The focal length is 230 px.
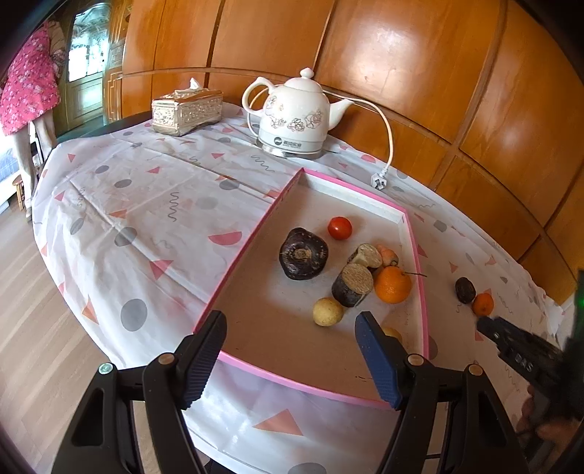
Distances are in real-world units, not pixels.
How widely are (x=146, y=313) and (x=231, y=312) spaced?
7.7 cm

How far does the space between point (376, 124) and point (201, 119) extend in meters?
0.43

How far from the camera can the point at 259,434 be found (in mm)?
121

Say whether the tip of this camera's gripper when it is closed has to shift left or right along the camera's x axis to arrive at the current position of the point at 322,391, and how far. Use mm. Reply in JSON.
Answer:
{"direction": "right", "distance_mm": 22}

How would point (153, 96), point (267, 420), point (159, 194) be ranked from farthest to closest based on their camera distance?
point (153, 96), point (159, 194), point (267, 420)

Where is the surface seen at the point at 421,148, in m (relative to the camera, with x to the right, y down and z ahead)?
(0.311, -0.251, 0.421)

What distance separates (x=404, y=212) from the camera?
0.32m

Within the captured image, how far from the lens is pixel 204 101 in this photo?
432mm

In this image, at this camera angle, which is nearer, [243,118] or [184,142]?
[184,142]

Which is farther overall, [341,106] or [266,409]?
[341,106]

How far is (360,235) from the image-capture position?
0.954 ft

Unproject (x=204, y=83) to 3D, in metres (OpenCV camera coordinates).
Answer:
(-0.289, -0.576, 0.553)

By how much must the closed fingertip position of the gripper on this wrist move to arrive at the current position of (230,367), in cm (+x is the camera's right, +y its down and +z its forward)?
(-4.5, 5.1, 2.0)

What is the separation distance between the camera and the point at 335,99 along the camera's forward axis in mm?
446

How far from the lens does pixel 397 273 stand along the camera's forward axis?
20.9cm

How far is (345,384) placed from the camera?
0.16 m

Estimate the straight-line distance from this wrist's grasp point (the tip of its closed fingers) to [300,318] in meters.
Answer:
0.07

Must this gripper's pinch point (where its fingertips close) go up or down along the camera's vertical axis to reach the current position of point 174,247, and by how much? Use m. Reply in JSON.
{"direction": "up", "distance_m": 0.042}

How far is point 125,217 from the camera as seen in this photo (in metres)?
0.23

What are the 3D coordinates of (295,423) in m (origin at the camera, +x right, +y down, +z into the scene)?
(0.004, 0.125, 0.131)

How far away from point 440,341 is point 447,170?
425 millimetres

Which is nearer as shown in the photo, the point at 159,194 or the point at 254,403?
the point at 254,403

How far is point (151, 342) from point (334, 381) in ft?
0.49

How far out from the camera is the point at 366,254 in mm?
232

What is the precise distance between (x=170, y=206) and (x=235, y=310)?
17.3 centimetres

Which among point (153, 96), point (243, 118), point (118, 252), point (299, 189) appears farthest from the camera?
point (153, 96)

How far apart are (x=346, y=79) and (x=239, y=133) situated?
294 millimetres
